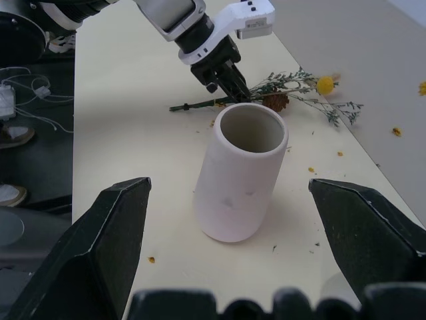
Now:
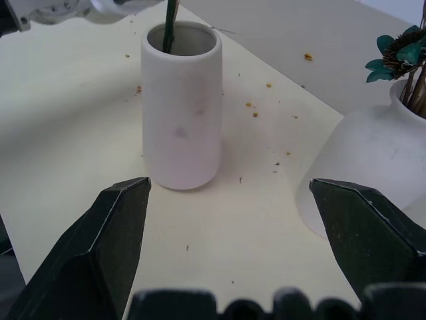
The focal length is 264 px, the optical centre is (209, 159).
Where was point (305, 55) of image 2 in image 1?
[394, 130]
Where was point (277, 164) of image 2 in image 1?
[317, 244]
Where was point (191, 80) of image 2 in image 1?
[247, 170]
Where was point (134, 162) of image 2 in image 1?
[186, 196]
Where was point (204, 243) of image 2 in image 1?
[219, 297]
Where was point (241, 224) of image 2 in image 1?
[260, 292]
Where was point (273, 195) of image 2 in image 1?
[301, 274]
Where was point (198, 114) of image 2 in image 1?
[247, 195]
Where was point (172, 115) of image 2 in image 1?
[224, 188]
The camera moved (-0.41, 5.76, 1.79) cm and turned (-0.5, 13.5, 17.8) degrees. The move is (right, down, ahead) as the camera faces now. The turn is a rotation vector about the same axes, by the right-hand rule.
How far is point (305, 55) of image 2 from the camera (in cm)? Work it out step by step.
Match in image 1: (394, 130)
Lens distortion: small
With the camera's turn undone = (394, 130) rotated by (0.5, -13.5, -17.8) degrees = (299, 91)
Disparity in y = 91 − 55 = 36 px
Pixels from centre = 91 − 159 = -68 px
Depth = (focal length × move down − pixels from centre × move ahead) ÷ disparity = (264 × 5.76 − (-68) × 1.79) ÷ 36 = (1520.64 − (-121.72)) ÷ 36 = 1642.36 ÷ 36 = 45.6 cm
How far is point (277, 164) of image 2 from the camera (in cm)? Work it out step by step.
Match in image 1: (317, 244)
Lens distortion: small
With the camera's turn undone = (317, 244) rotated by (0.5, -13.5, -17.8) degrees = (269, 210)
Disparity in y = 210 − 164 = 46 px
Pixels from centre = 210 − 159 = 51 px
Depth = (focal length × move down − pixels from centre × move ahead) ÷ disparity = (264 × 5.76 − 51 × 1.79) ÷ 46 = (1520.64 − 91.29) ÷ 46 = 1429.35 ÷ 46 = 31.1 cm
